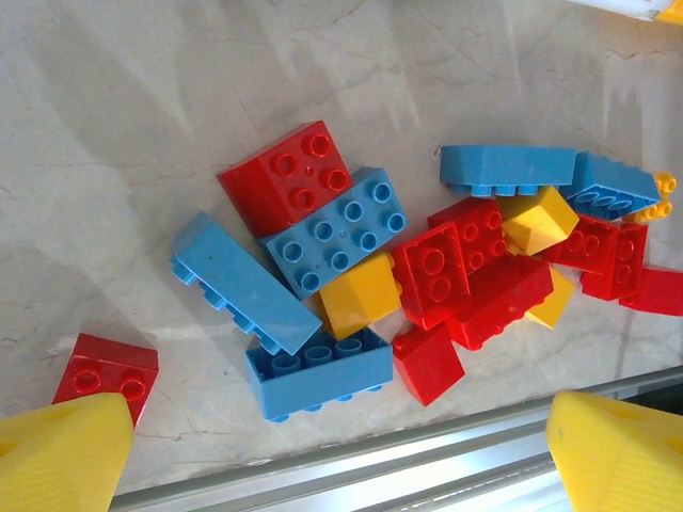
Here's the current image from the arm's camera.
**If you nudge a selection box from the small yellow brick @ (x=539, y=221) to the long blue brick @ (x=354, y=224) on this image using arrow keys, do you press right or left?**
Left

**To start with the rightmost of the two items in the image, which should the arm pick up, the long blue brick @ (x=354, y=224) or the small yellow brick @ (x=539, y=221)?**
The small yellow brick

